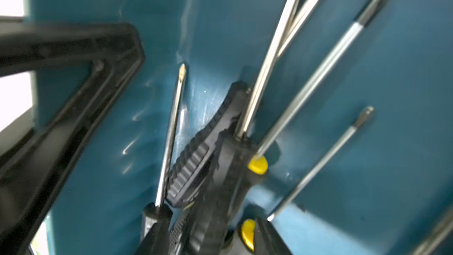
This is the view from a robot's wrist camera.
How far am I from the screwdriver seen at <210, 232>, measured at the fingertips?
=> 0.1 cm
